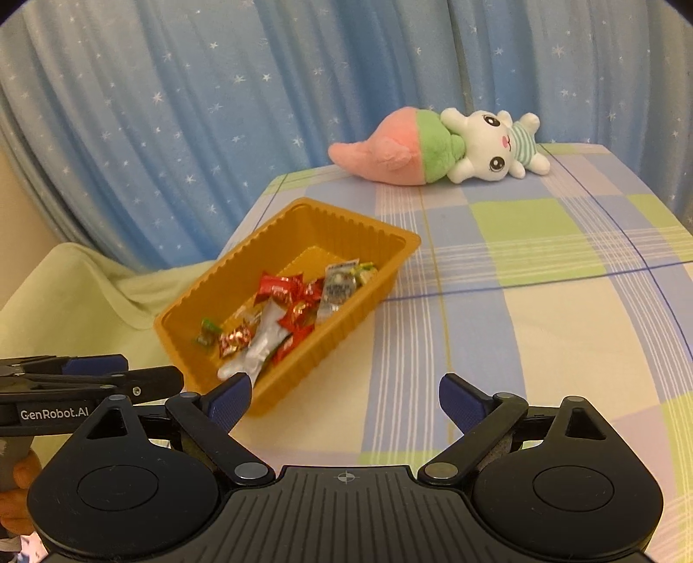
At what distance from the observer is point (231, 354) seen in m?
0.371

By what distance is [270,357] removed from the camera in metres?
0.345

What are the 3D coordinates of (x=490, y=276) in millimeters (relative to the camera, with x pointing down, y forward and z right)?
(-26, 347, 168)

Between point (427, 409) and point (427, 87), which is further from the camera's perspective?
point (427, 87)

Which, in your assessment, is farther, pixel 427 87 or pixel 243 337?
pixel 427 87

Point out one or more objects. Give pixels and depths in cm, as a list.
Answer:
- white bunny (482, 147): 43.5 cm
- orange plastic tray (277, 229): 43.0 cm
- silver-white packet (264, 342): 34.2 cm
- table (542, 312): 29.6 cm

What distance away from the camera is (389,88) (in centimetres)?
65.3

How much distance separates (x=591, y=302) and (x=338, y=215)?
319mm

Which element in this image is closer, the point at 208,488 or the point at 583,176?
the point at 208,488

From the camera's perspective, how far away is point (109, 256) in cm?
101.3

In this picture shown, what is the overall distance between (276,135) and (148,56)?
422mm

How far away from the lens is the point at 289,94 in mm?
617

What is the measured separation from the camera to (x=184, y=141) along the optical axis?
0.703 metres

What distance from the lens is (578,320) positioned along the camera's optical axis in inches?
10.76

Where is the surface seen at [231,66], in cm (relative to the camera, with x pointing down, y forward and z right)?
(-53.2, 56.5, -25.8)

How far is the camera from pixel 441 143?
43.9 cm

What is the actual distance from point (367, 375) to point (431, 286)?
0.129 metres

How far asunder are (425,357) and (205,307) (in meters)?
0.278
